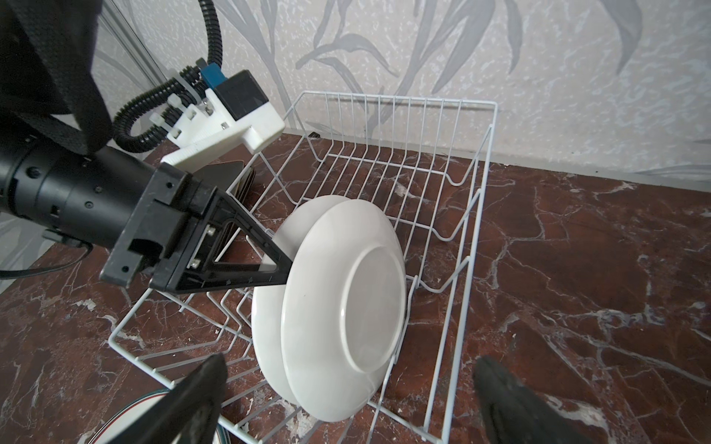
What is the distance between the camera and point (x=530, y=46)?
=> 35.1 centimeters
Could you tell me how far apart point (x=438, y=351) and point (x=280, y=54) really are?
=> 57.1 centimeters
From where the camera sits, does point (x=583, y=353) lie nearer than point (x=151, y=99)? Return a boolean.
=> False
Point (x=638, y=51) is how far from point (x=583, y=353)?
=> 35.6 centimeters
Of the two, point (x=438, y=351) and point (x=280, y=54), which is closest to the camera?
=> Point (x=438, y=351)
